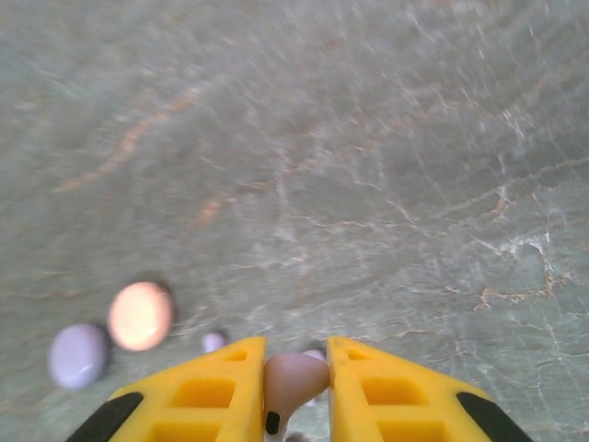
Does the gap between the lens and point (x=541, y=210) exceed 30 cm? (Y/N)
N.
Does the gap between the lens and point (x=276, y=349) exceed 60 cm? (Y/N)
N.
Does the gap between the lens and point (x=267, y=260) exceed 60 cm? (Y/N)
N.
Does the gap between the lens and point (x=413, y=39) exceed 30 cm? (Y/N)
N.
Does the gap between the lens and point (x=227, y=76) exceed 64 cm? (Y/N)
N.
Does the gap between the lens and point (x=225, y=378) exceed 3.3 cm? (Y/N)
Y.
